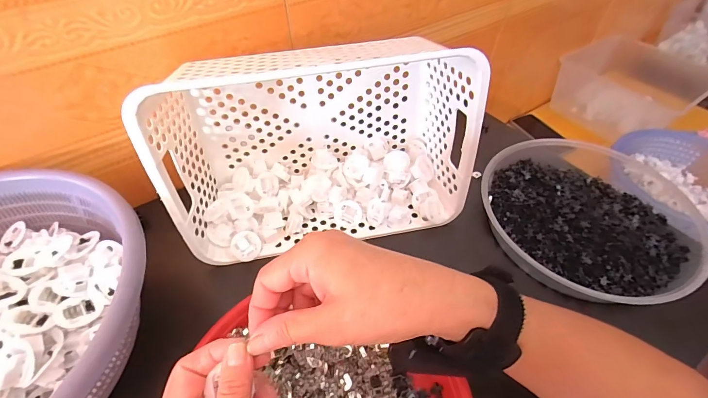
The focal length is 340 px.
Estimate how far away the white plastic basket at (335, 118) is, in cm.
38.2
